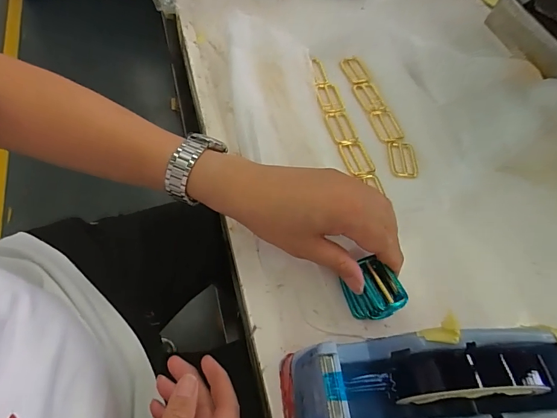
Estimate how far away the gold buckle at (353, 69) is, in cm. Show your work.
Opposite edges: (348, 58), (362, 83)
Actual span ≈ 4.0 cm
Apparent span = √((362 − 348)² + (83 − 58)²) = 29 px
Focal length ≈ 380 px
Distance = focal length × actual span / apparent span = 380 × 4.0 / 29 = 52.4 cm
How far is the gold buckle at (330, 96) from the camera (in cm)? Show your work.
Opposite edges: (322, 84), (334, 112)
Actual span ≈ 4.0 cm
Apparent span = √((334 − 322)² + (112 − 84)²) = 30 px
Distance = focal length × actual span / apparent span = 380 × 4.0 / 30 = 50.7 cm
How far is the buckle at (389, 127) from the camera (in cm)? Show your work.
Opposite edges: (377, 110), (393, 142)
Actual span ≈ 4.5 cm
Apparent span = √((393 − 377)² + (142 − 110)²) = 36 px
Distance = focal length × actual span / apparent span = 380 × 4.5 / 36 = 47.5 cm
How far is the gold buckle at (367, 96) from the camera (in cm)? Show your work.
Opposite edges: (351, 86), (386, 108)
Actual span ≈ 5.5 cm
Apparent span = √((386 − 351)² + (108 − 86)²) = 41 px
Distance = focal length × actual span / apparent span = 380 × 5.5 / 41 = 51.0 cm
